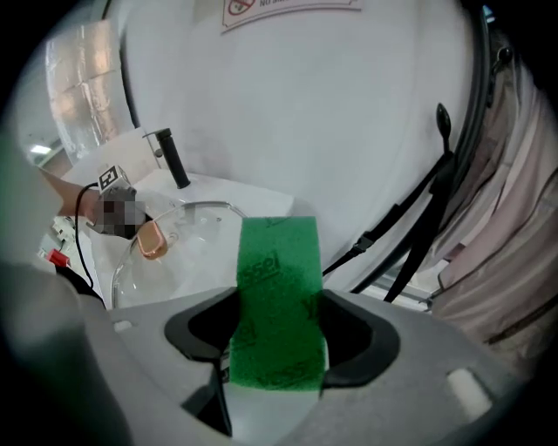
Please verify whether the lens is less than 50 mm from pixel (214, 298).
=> No.
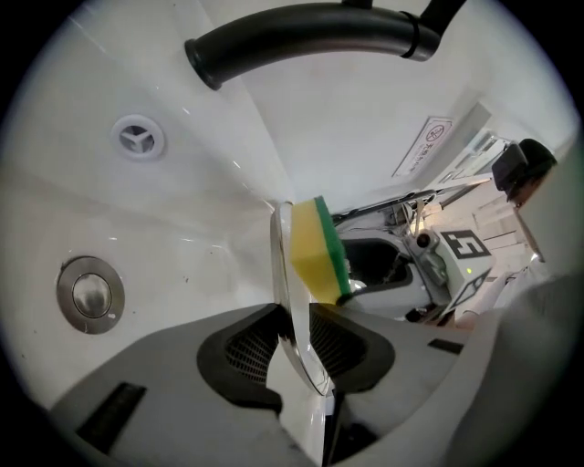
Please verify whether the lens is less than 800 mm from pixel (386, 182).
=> Yes.
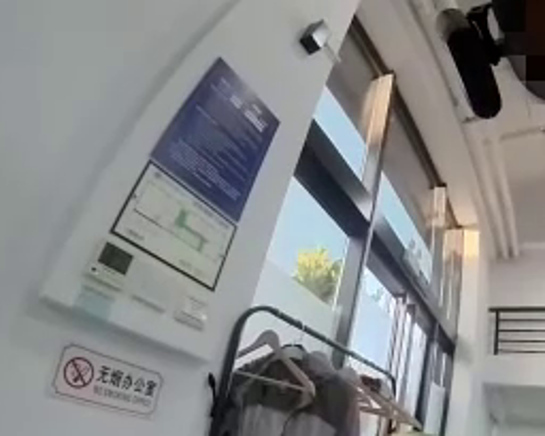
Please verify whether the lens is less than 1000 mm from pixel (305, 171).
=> No.
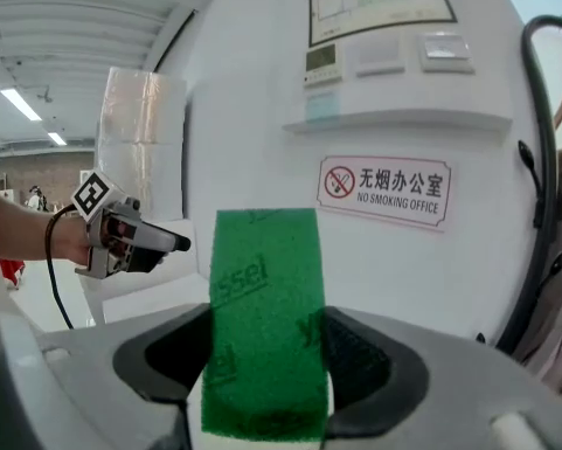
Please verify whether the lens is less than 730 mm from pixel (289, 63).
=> Yes.
